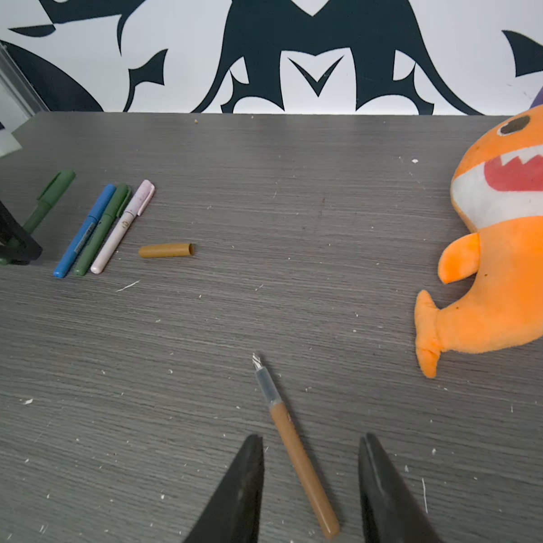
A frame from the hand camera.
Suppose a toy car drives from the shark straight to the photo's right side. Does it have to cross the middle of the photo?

No.

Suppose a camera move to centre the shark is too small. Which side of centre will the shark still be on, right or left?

Right.

